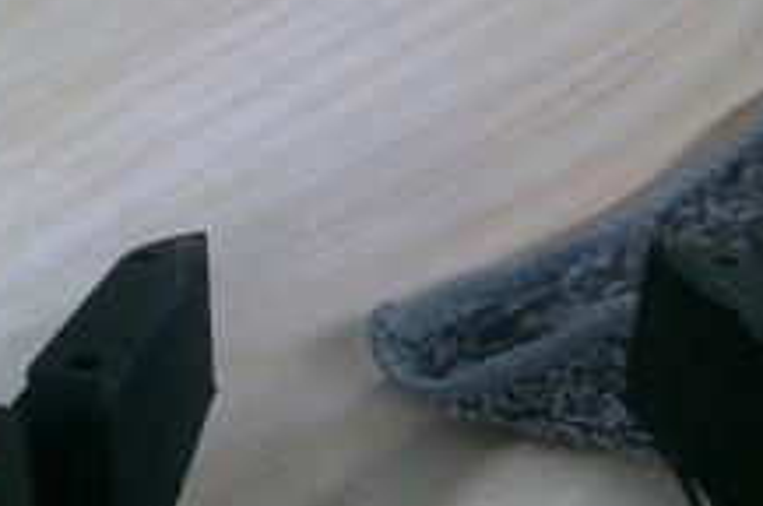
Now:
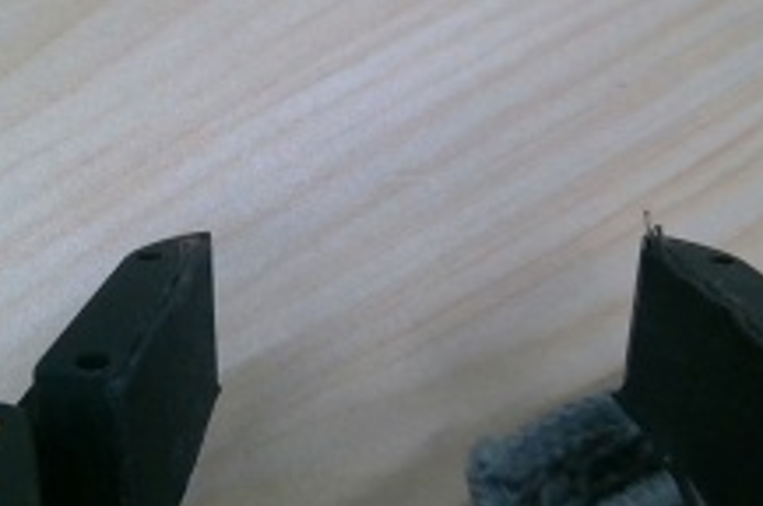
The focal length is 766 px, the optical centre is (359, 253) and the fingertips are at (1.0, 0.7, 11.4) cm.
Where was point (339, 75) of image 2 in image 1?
[252, 13]
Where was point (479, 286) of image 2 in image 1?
[379, 192]
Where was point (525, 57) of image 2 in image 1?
[418, 0]
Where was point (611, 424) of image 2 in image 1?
[496, 298]
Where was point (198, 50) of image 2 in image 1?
out of view
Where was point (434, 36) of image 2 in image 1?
out of view
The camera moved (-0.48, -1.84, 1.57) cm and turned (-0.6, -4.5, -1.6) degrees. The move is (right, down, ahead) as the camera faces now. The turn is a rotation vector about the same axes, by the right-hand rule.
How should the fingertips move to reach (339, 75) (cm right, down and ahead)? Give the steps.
Match in image 1: (252, 13)
Lens distortion: small
Without the rotation = (252, 13) rotated by (0.6, 4.5, 1.6) degrees = (319, 4)
Shift in y = 4 − 75 = -71 px
Pixels from centre = 4 − 253 = -249 px
Depth = (focal length × move down − pixels from centre × move ahead) ÷ shift = (766 × (-1.84) − (-249) × 1.57) ÷ (-71) = (-1409.44 − (-390.93)) ÷ (-71) = -1018.51 ÷ (-71) = 14.3 cm
Right of the camera = (x − centre x) × depth ÷ focal length = (339 − 359) × 14.3 ÷ 766 = -0.4 cm
Down from the camera = (y − centre y) × depth ÷ focal length = (75 − 253) × 14.3 ÷ 766 = -3.3 cm
Offset = (right, down, depth) − fingertips = (-0.4, -3.3, 14.3) − (1.0, 0.7, 11.4) = (-1.4, -4.0, 2.9) cm
Would closing now pinch that exact spot? no
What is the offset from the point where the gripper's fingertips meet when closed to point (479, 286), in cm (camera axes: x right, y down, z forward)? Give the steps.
Match in image 1: (379, 192)
Lens distortion: small
Without the rotation = (379, 192) rotated by (0.6, 4.5, 1.6) degrees = (441, 185)
Shift in y = 185 − 286 = -101 px
Pixels from centre = 185 − 253 = -68 px
Depth = (focal length × move down − pixels from centre × move ahead) ÷ shift = (766 × (-1.84) − (-68) × 1.57) ÷ (-101) = (-1409.44 − (-106.76)) ÷ (-101) = -1302.68 ÷ (-101) = 12.9 cm
Right of the camera = (x − centre x) × depth ÷ focal length = (479 − 359) × 12.9 ÷ 766 = 2.0 cm
Down from the camera = (y − centre y) × depth ÷ focal length = (286 − 253) × 12.9 ÷ 766 = 0.6 cm
Offset = (right, down, depth) − fingertips = (2.0, 0.6, 12.9) − (1.0, 0.7, 11.4) = (1.0, -0.1, 1.5) cm
Would closing now pinch that exact spot? no
